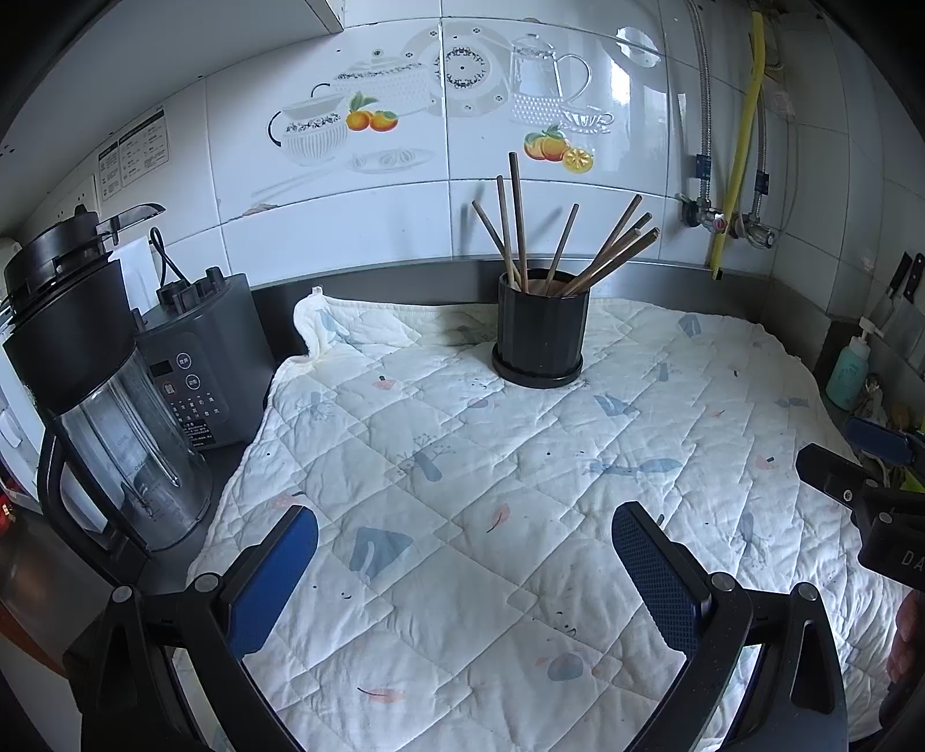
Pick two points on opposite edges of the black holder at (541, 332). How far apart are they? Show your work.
Actual span ≈ 9.8 cm
Edges: (498, 328), (583, 337)
Apparent span = √((583 - 498)² + (337 - 328)²) = 85 px
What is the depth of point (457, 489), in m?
0.29
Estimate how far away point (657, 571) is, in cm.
7.6
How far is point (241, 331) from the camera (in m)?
0.34
